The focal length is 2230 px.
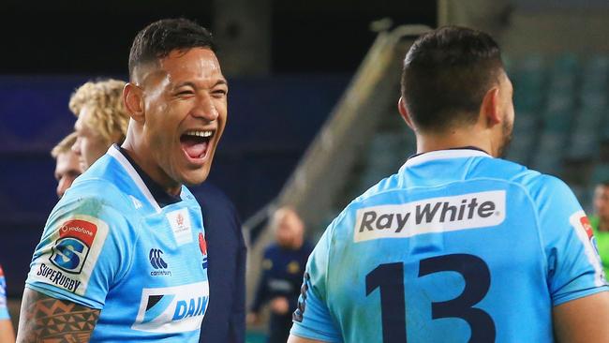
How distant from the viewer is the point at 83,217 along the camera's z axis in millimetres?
5293

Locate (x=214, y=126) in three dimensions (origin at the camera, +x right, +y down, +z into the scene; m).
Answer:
(-0.24, -0.12, 5.93)

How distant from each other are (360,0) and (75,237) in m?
31.2

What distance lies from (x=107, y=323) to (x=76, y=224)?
31 cm

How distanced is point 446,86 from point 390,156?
1914 centimetres

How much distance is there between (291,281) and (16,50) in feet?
61.0

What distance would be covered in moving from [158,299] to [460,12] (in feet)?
59.7

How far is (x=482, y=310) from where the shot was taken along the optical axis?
15.2 feet

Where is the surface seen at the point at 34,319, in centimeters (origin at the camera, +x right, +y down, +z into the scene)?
(-63, 35, 522)

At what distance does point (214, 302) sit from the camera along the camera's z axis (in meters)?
6.59

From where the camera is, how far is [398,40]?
25437 mm

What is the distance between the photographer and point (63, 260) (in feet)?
17.1

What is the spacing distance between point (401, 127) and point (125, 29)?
12.5 meters

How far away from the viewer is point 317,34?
3822 centimetres

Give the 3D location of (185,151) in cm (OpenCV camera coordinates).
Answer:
(-32, -5, 593)

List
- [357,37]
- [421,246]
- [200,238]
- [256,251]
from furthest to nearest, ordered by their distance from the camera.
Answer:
[357,37] → [256,251] → [200,238] → [421,246]

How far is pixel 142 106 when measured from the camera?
19.5 ft

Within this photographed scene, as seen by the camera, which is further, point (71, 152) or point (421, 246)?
point (71, 152)

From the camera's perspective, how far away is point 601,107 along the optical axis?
76.2 ft

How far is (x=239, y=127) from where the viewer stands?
2780 centimetres

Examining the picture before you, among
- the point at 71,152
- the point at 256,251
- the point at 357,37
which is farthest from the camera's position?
the point at 357,37

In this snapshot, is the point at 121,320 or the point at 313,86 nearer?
the point at 121,320

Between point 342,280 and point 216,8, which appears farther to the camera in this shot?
point 216,8
